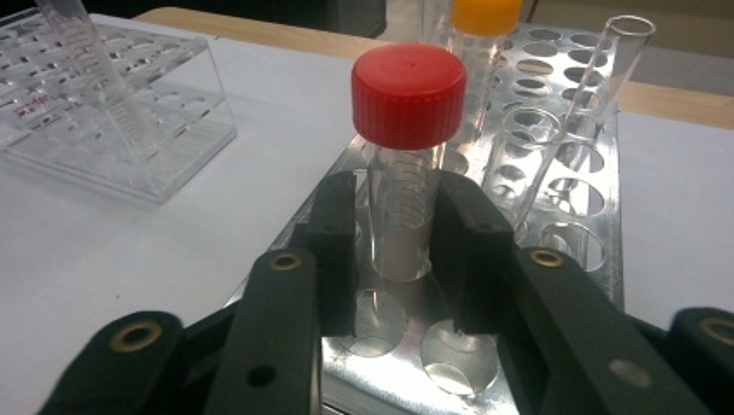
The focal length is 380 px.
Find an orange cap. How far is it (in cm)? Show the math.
Position in the image: (485, 18)
Edges: (452, 18), (518, 18)
Span in pixels = 518 - 452 = 66 px
True span: about 2.0 cm
Distance from the camera = focal length * true span / span in pixels = 380 * 2.0 / 66 = 11.5 cm
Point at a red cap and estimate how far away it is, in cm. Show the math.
Position in the image: (409, 76)
Edges: (352, 97), (463, 97)
Span in pixels = 463 - 352 = 111 px
True span: about 2.0 cm
Distance from the camera = focal length * true span / span in pixels = 380 * 2.0 / 111 = 6.8 cm
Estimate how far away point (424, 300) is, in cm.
9.3
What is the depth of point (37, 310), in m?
0.186
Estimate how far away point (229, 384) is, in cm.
4.7
